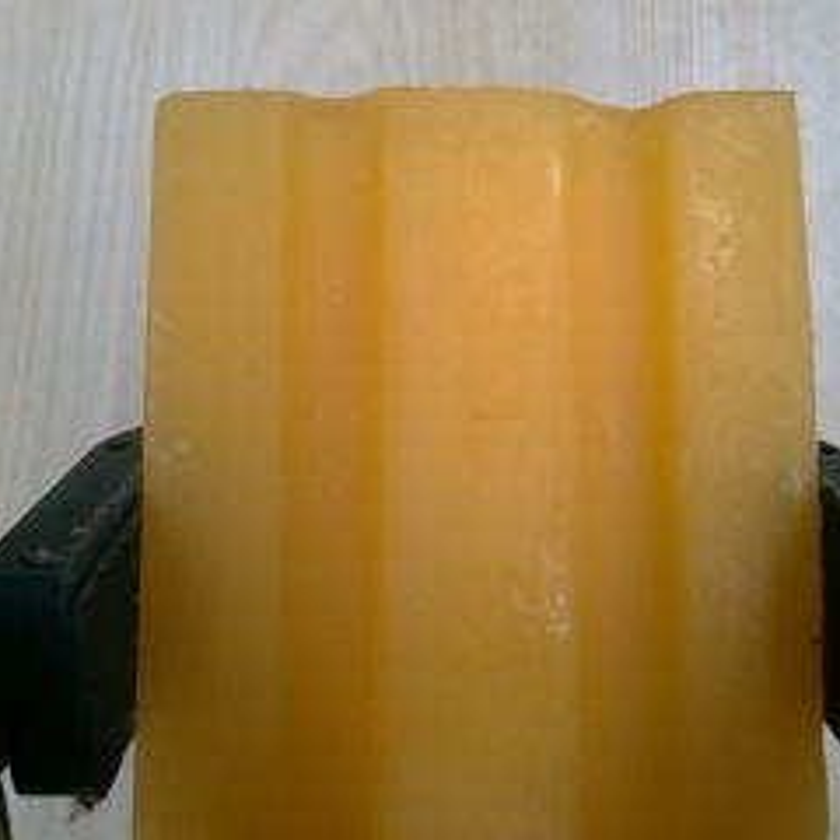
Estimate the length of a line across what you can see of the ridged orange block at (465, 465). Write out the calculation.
Real span ≈ 6.5 cm
Opposite edges: (148, 465), (813, 465)
Apparent span = 813 - 148 = 665 px
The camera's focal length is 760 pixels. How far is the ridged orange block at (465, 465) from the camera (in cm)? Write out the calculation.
Distance from the camera = focal length · real span / apparent span = 760 · 6.5 / 665 = 7.4 cm
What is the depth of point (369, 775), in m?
0.072
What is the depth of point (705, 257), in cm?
7.4
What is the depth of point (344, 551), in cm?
7.3
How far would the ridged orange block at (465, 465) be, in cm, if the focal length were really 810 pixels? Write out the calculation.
Distance from the camera = focal length · real span / apparent span = 810 · 6.5 / 665 = 7.9 cm
